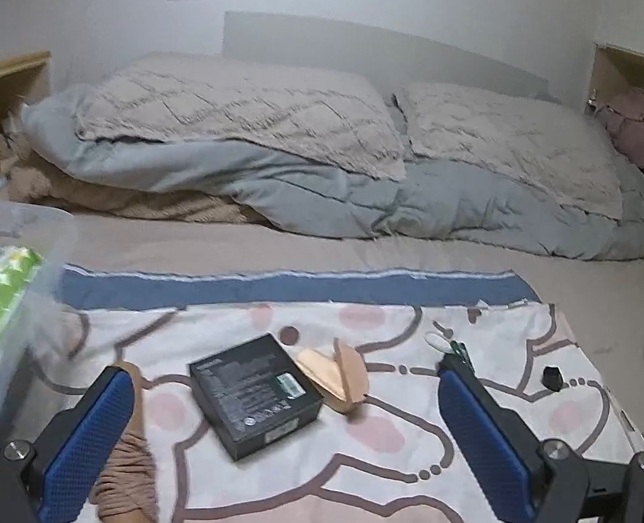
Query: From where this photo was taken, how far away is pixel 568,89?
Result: 1141 millimetres
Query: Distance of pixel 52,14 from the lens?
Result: 725 millimetres
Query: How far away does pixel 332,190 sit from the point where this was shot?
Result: 699 millimetres
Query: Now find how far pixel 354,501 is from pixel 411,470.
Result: 69 millimetres
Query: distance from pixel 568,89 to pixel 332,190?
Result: 1199 millimetres
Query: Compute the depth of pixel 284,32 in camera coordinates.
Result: 932 millimetres
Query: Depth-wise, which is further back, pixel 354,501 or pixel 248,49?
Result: Pixel 248,49
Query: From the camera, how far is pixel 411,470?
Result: 328 millimetres
